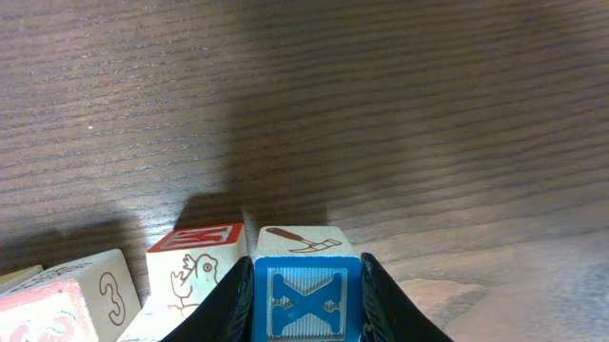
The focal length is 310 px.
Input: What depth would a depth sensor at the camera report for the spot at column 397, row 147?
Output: 135 mm.
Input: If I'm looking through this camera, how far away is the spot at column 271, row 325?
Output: 79 mm.
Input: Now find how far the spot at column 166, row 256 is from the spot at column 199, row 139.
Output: 49 mm.
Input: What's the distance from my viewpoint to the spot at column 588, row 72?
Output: 142 mm.
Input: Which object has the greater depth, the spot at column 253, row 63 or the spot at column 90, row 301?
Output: The spot at column 253, row 63.
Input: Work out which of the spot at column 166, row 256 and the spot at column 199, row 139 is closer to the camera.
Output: The spot at column 166, row 256.
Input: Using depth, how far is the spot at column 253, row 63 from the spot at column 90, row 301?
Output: 103 mm.
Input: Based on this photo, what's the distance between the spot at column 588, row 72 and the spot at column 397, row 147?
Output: 98 mm.
